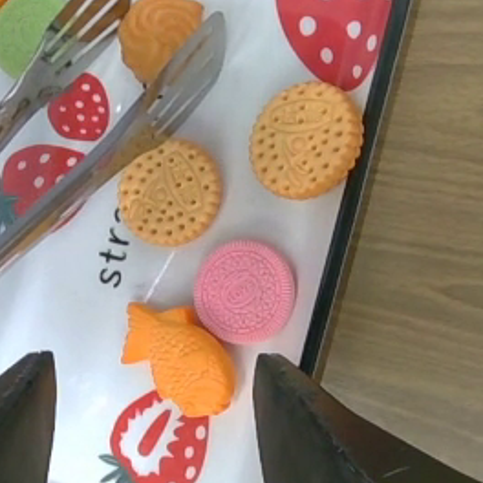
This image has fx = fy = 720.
Question: In this gripper camera view, is the pink disc narrow enough to fit between fingers that open to 4.1 in? (yes/no)
Answer: Yes

Question: Take the orange fish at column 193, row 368 as the reference point: in the frame, is the pink disc up or down from it?
Answer: up

